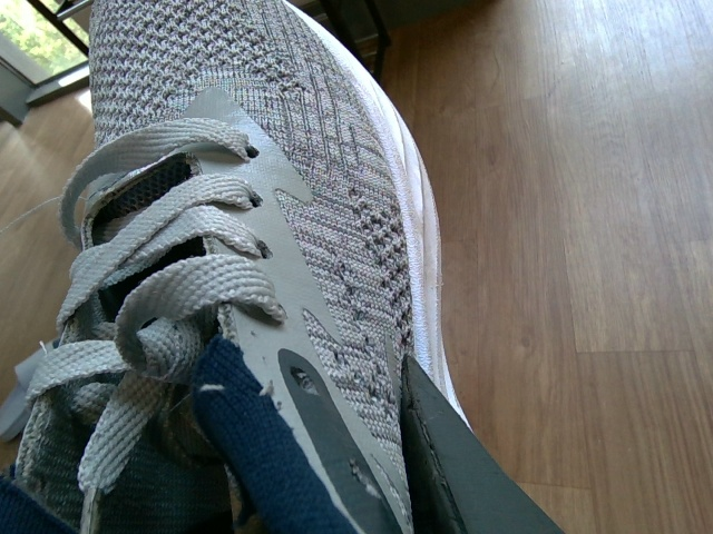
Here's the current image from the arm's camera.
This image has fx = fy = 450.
farther of the point at (662, 478) and the point at (207, 298) ... The point at (662, 478).
the point at (686, 241) camera range ... 52.7 cm.
the point at (394, 371) distance from the point at (207, 298) ... 3.4 cm.
